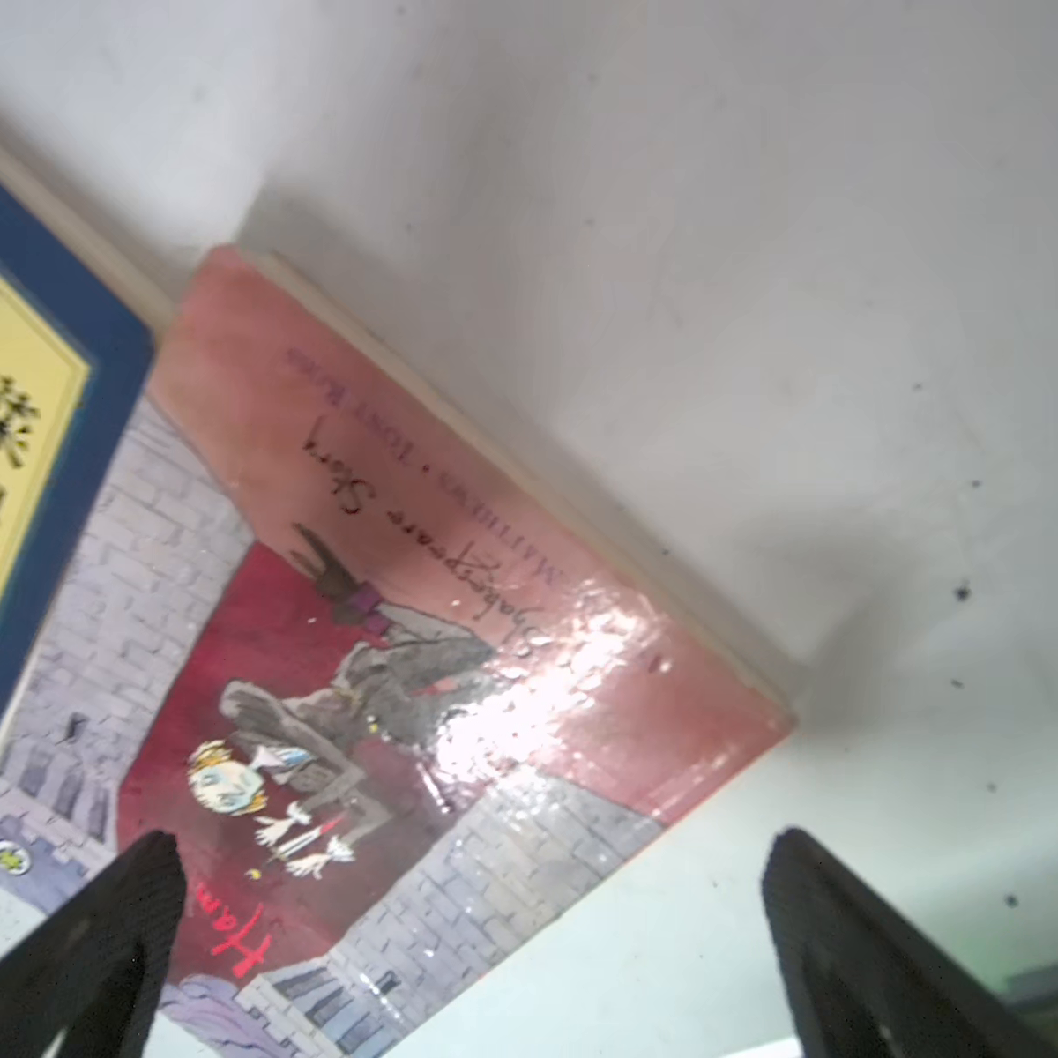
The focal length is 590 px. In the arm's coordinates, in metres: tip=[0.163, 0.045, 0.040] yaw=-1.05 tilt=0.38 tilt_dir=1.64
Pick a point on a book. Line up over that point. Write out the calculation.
Book: at (368, 681)
Spot straight below the gripper: (528, 736)
Gap right in the picture ≈ -0.035 m
Gap up in the picture ≈ 0.007 m
Picture right, in the arm's axes = (cos(yaw), sin(yaw)) = (cos(-1.05), sin(-1.05)) = (0.498, -0.867)
Picture up, in the arm's axes = (-sin(yaw), cos(yaw)) = (0.867, 0.498)
Move = gap right × picture right + gap up × picture up = -0.035 × (0.498, -0.867) + 0.007 × (0.867, 0.498) = (-0.011, 0.034) m
Goal = tip + move = (0.163, 0.045) + (-0.011, 0.034) = (0.152, 0.079) m
Distance to move = √((-0.011)² + 0.034²) = 0.036 m
Already lined up (within 0.02 m)? 0.036 ≥ 0.02, so no
